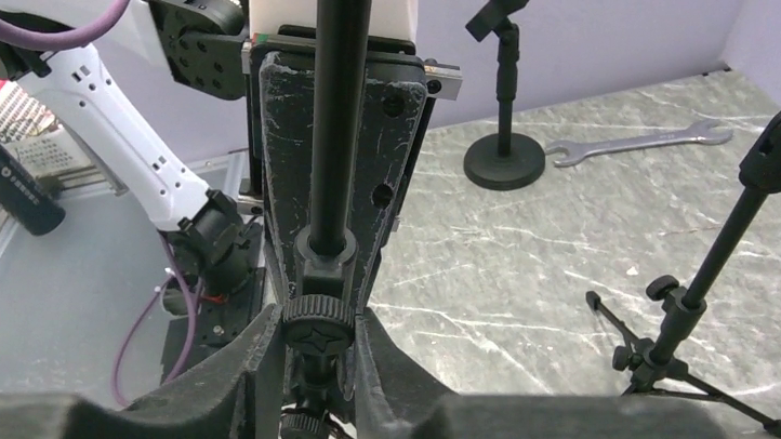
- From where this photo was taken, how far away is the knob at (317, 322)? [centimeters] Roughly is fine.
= 13
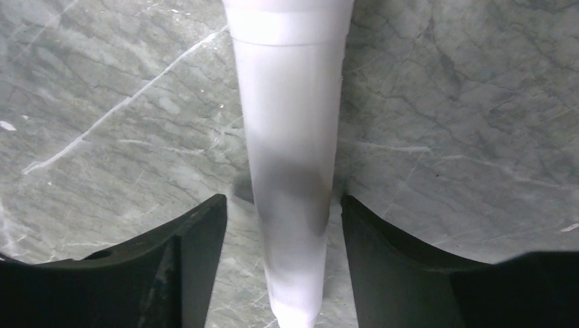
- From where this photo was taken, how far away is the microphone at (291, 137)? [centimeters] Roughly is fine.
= 10
